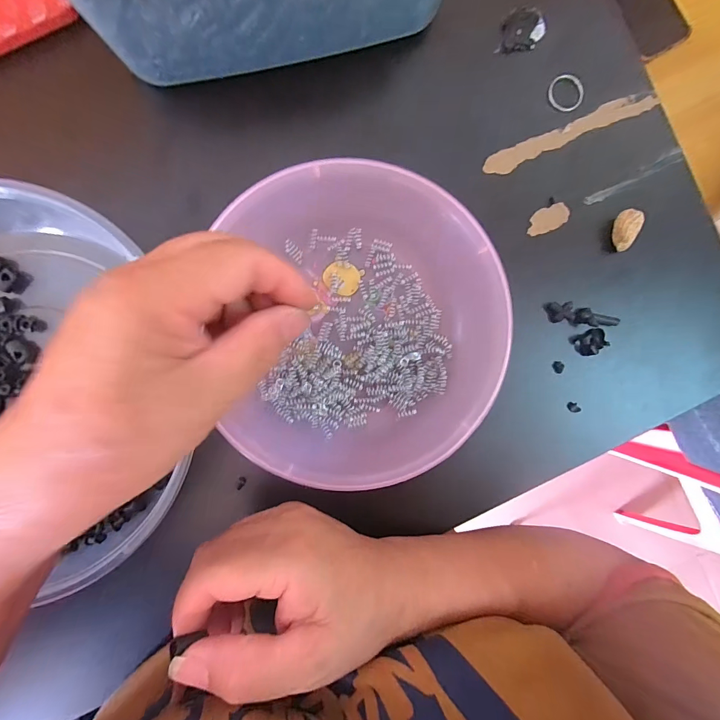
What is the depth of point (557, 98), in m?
0.255
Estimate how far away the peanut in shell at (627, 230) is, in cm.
24.9
